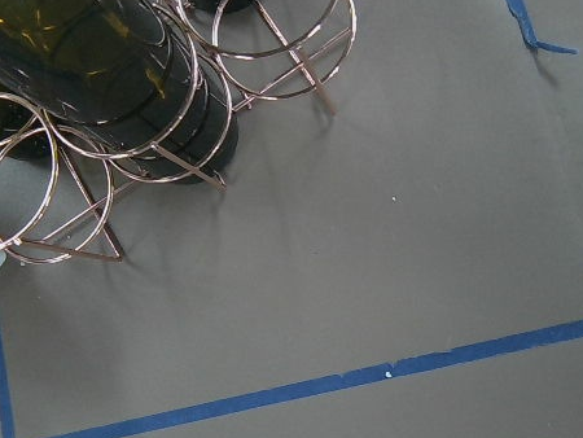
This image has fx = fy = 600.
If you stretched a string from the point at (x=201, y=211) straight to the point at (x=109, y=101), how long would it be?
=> Around 0.142m
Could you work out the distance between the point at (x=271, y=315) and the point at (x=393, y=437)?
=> Around 0.105m
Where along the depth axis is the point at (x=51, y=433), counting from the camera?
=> Around 0.403m
